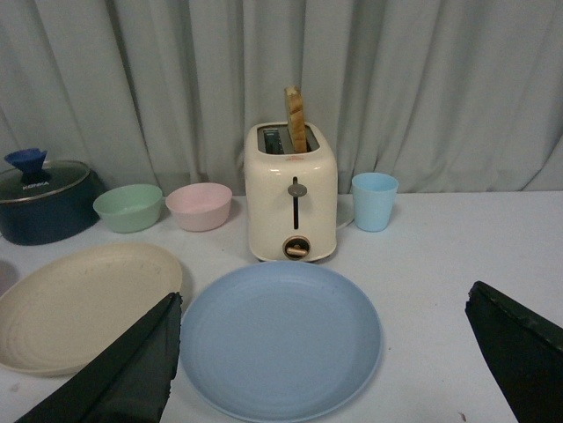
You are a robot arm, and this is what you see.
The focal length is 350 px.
| greater camera distance (the blue plate at [279, 338], the beige plate at [79, 299]) | The beige plate. |
| greater camera distance (the spot at [128, 155], the spot at [411, 239]) | The spot at [128, 155]. |
| greater camera distance (the spot at [471, 226], the spot at [332, 227]) | The spot at [471, 226]. |
| greater camera distance (the spot at [104, 397], the spot at [117, 95]) | The spot at [117, 95]. |
| estimated depth of the spot at [36, 218] | 569 mm. |
